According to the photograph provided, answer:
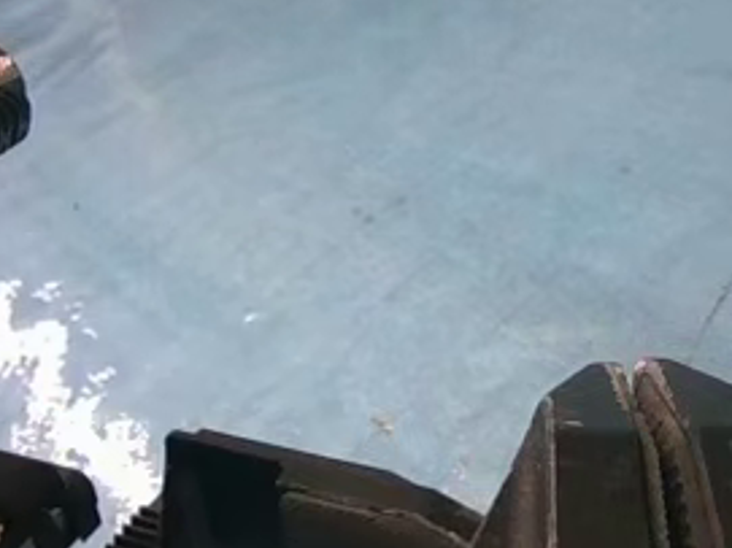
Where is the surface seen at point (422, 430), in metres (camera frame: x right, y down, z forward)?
(0.013, 0.034, 0.227)

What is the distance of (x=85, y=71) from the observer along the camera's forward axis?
493 mm

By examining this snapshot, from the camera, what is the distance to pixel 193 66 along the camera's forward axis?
445 mm

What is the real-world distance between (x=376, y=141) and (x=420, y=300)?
0.283 ft

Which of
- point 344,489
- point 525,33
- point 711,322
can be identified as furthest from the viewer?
point 525,33

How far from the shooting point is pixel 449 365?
23.9 centimetres

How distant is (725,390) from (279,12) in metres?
0.395

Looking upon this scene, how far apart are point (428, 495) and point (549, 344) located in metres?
0.076

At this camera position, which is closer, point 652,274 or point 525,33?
point 652,274

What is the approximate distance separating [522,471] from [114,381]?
0.222 metres

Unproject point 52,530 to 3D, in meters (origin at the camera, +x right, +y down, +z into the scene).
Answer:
(-0.046, 0.038, 0.164)

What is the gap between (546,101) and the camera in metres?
0.313

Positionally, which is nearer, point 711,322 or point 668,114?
point 711,322

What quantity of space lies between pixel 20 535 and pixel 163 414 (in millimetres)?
109

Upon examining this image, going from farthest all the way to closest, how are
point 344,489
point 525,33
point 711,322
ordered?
point 525,33, point 711,322, point 344,489

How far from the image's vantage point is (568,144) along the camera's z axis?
0.290 meters

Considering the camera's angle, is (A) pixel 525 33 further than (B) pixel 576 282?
Yes

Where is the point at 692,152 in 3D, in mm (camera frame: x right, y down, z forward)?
(84, -31, 264)

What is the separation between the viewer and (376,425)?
234mm

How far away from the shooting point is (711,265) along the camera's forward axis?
22.9 centimetres

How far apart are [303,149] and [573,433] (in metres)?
0.277

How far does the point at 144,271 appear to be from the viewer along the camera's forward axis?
32.6cm

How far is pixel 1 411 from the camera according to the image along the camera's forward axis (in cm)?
29.7
